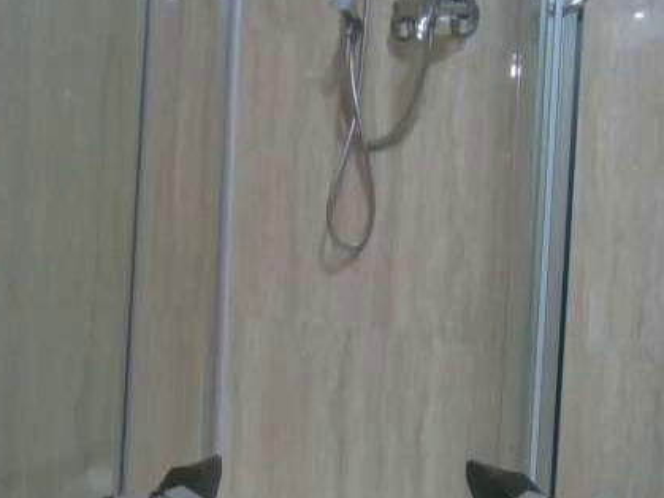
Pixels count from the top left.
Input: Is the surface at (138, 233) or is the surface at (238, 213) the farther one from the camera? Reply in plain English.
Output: Of the surface at (138, 233) and the surface at (238, 213), the camera is farther from the surface at (238, 213).
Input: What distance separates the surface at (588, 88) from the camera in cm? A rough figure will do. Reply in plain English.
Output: In camera coordinates, the surface at (588, 88) has a depth of 115 centimeters.
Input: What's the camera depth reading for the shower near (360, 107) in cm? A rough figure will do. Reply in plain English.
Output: The shower near (360, 107) appears at a camera distance of 129 centimeters.
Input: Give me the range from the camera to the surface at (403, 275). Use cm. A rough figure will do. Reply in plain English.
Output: The estimated depth of the surface at (403, 275) from the camera is 123 centimeters.
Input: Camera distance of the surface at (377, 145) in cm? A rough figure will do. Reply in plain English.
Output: From the lens, the surface at (377, 145) is about 127 centimeters away.
